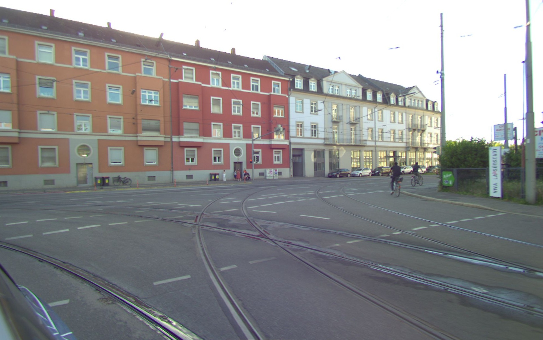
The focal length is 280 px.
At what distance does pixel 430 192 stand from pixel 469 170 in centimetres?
287

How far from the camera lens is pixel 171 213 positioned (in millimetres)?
9587

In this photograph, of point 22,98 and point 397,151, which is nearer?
point 22,98

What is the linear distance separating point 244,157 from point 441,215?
108ft

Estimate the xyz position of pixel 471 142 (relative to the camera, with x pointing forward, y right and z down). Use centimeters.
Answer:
(1442, 1042, -132)

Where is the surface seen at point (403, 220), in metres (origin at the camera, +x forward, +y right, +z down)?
(7.16, 3.45, 1.26)

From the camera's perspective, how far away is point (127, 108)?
32157 mm

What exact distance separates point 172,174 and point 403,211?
30.4m

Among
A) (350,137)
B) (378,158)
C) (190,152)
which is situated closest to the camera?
(190,152)

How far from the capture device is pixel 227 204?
448 inches

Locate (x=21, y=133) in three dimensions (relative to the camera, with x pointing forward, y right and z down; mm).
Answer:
(27256, -23723, -3372)

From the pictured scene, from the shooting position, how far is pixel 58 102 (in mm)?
28849

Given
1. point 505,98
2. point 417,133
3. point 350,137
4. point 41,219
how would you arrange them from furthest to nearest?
point 417,133 → point 350,137 → point 505,98 → point 41,219

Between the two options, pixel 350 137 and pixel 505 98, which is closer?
pixel 505 98

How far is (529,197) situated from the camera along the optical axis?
34.1 feet

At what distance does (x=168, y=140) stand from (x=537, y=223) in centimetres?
3369

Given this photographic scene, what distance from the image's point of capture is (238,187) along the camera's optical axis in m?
22.4

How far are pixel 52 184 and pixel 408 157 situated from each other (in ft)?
199

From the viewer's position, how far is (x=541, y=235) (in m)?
5.39

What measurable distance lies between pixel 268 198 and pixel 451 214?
7.04 meters

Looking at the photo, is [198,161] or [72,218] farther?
[198,161]

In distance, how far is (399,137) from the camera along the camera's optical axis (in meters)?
58.6

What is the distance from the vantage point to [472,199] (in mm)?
10861
